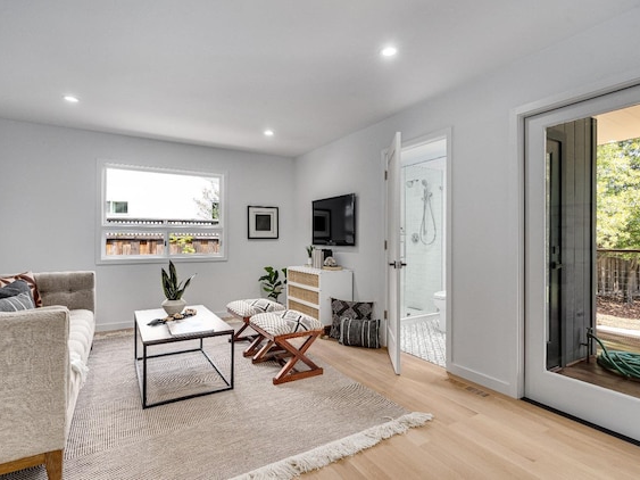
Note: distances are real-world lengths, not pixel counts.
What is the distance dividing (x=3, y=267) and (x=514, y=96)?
517cm

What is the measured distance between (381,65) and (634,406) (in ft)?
8.72

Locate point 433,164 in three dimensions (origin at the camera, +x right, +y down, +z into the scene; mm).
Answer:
(1669, -1108, 5104)

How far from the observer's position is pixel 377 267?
3848mm

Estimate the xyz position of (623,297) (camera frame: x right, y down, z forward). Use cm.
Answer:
(182, 34, 208)

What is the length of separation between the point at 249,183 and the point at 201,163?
727mm

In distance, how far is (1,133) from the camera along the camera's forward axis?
12.4 ft

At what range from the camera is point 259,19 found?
2039 mm

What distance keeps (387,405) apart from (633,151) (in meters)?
2.16

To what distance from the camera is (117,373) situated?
2.92 m

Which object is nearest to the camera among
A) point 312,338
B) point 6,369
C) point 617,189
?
point 6,369

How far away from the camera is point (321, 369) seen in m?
2.94

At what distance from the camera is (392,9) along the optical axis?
193 cm

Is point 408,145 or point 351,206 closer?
point 408,145

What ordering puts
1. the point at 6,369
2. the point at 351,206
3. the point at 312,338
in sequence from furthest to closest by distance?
the point at 351,206, the point at 312,338, the point at 6,369

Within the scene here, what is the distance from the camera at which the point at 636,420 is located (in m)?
1.94

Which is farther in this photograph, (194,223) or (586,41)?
(194,223)

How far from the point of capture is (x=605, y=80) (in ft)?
6.60

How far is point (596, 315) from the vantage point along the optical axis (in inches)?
87.0

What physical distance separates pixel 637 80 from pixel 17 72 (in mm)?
4184

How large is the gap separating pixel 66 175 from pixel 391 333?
406 cm

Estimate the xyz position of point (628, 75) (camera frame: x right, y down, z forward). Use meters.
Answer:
(1.70, -0.91, 1.92)

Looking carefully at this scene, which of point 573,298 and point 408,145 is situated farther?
point 408,145
